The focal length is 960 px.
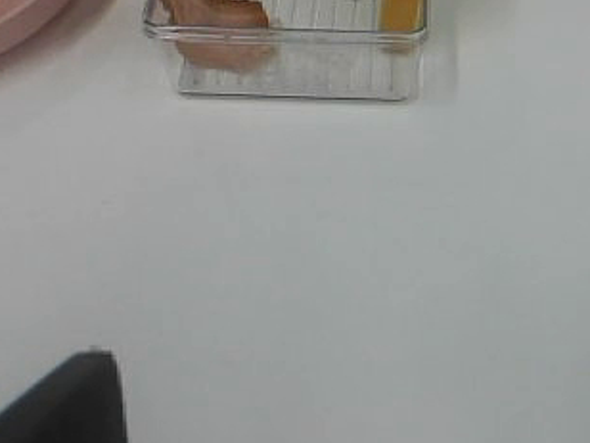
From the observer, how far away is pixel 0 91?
1.620 ft

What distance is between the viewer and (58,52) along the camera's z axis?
19.95 inches

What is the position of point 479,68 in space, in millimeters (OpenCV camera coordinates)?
(94, -78, 479)

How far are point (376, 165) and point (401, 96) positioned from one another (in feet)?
0.14

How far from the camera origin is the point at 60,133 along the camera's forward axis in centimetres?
47.4

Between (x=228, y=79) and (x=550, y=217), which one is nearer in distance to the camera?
(x=550, y=217)

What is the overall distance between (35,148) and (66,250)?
63mm

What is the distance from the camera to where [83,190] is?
0.45 metres

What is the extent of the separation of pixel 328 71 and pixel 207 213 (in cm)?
9.0

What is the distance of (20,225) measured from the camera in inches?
17.45

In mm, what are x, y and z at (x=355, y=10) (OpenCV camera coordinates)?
(32, -114, 510)

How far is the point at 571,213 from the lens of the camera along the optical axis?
42.2 centimetres

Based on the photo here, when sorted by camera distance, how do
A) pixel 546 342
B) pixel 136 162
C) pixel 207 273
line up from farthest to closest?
pixel 136 162 → pixel 207 273 → pixel 546 342

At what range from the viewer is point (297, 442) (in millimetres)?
371

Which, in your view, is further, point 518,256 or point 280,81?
point 280,81

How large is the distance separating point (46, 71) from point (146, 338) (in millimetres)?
170

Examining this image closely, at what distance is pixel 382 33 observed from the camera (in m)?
0.44

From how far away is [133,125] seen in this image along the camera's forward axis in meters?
0.47

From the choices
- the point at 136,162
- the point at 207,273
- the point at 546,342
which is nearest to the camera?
the point at 546,342

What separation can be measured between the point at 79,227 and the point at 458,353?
17.7cm

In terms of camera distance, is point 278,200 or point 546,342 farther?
point 278,200

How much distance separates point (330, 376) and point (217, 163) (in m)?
0.12

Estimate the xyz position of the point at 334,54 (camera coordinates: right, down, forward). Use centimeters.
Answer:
(1.8, -7.9, 45.0)
